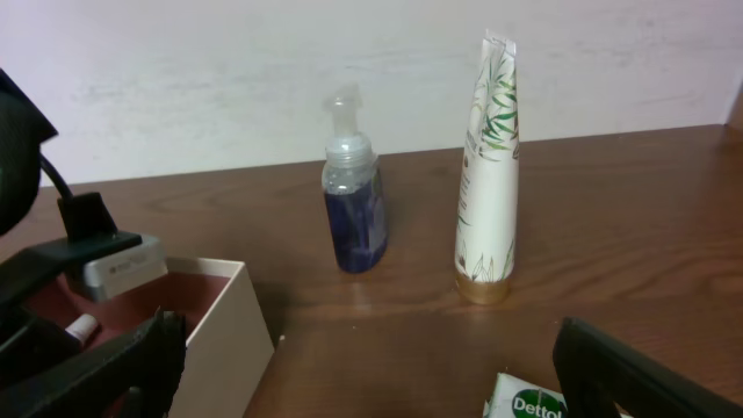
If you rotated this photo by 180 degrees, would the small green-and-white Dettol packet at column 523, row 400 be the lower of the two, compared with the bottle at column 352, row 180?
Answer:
no
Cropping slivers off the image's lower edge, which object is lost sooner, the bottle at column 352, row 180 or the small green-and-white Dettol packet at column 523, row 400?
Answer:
the small green-and-white Dettol packet
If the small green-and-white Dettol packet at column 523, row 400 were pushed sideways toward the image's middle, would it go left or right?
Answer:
left
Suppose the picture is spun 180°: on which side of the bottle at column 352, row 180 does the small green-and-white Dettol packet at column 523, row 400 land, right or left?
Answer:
left
